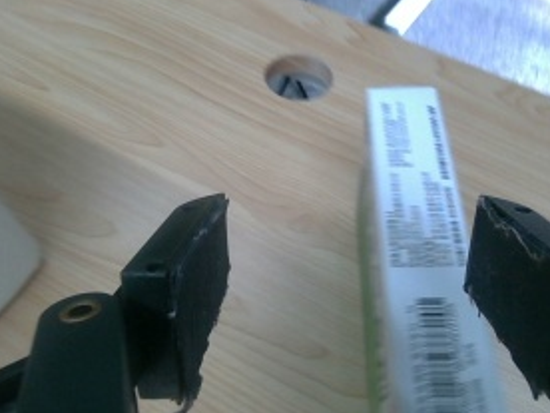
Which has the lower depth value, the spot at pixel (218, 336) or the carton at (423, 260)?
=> The carton at (423, 260) is nearer.
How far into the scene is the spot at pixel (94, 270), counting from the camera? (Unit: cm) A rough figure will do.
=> Around 24 cm.
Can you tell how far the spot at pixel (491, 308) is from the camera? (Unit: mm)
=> It's about 88 mm away.
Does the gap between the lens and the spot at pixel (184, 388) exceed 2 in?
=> Yes.
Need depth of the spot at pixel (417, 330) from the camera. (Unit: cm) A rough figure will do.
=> Close to 12 cm.
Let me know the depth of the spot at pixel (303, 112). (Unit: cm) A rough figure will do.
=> I'd say 30 cm.
